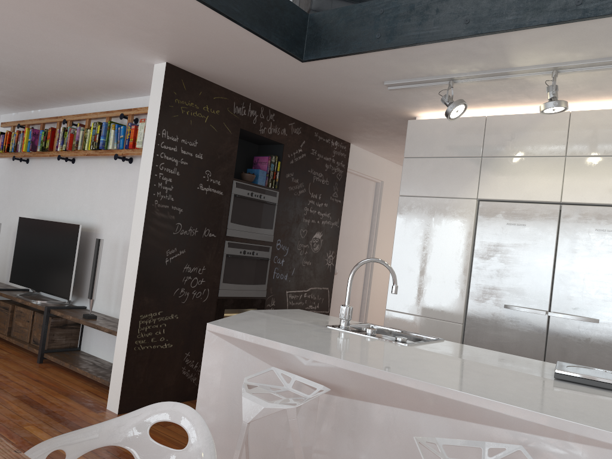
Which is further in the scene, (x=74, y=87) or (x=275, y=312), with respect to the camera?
(x=74, y=87)

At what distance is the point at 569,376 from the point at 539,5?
1.71 meters

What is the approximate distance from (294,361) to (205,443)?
27.9 inches

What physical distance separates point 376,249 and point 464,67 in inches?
134

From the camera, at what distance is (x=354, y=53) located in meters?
3.17

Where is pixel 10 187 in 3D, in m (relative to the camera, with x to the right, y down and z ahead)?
(-3.50, -0.49, 6.27)

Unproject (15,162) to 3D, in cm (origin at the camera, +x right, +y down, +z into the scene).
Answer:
(-343, -79, 626)

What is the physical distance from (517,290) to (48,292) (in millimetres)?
4201

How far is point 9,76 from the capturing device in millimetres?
4721

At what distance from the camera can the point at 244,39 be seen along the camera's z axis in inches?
125

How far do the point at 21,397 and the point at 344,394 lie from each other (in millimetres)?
2733

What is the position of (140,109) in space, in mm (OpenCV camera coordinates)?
(-1437, -1043, 4591)

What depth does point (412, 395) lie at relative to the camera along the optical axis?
2.00m

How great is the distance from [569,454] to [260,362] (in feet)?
4.40

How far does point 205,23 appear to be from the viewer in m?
3.02

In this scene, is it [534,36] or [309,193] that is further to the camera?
[309,193]

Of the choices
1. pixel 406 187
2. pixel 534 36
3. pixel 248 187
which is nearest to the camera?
pixel 534 36

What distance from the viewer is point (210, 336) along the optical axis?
8.72 ft

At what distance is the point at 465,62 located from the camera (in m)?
3.11

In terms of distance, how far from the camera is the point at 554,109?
2.97 m

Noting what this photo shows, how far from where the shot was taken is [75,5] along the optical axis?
3.00 meters

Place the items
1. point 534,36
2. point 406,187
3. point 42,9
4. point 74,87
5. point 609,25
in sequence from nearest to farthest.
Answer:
point 609,25 < point 534,36 < point 42,9 < point 406,187 < point 74,87
